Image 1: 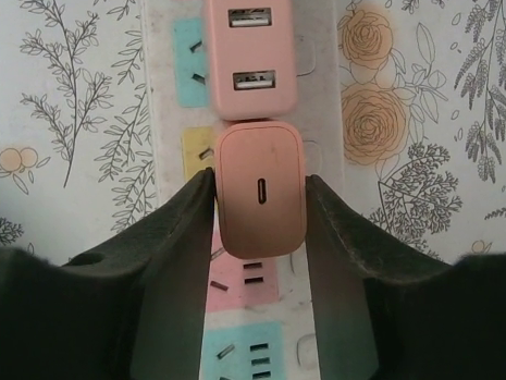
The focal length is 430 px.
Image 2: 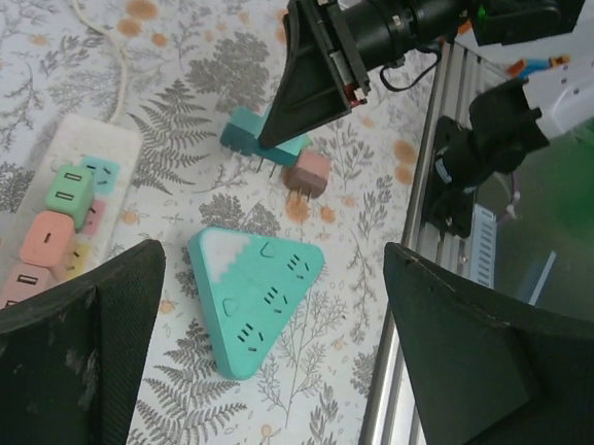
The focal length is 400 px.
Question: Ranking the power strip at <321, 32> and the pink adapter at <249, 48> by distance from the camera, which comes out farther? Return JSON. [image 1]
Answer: {"estimate": "power strip"}

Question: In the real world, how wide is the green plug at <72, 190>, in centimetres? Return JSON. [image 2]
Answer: {"estimate_cm": 3.7}

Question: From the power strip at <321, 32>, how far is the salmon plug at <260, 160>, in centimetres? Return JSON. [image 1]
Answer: {"estimate_cm": 6.9}

